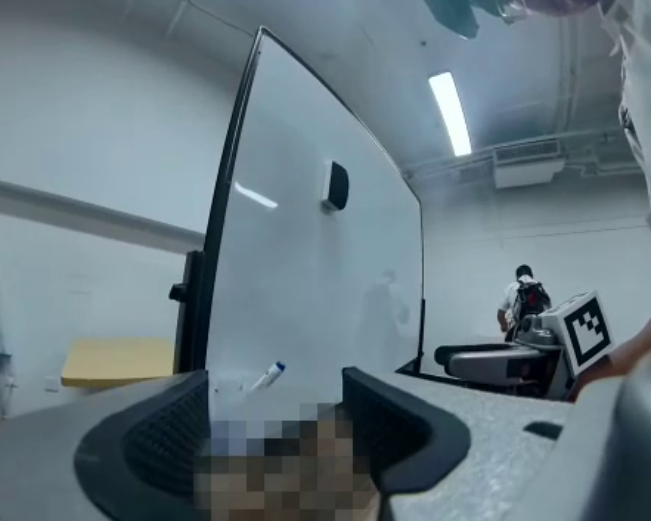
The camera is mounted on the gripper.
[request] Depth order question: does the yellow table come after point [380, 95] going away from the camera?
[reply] no
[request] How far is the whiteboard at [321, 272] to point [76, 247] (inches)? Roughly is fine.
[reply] around 56 inches
